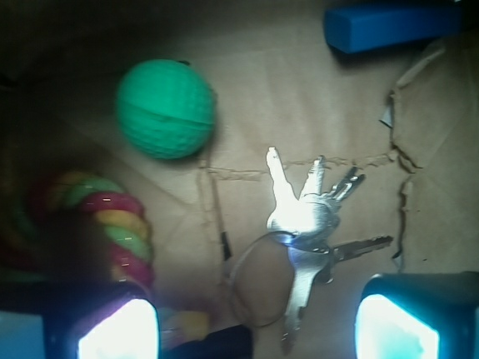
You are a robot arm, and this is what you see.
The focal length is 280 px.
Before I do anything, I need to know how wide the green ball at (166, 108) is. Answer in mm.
38 mm
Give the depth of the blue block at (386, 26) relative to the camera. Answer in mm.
116 mm
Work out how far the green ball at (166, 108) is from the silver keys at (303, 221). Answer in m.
0.085 m
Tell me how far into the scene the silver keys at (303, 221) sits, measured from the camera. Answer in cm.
14.2 cm
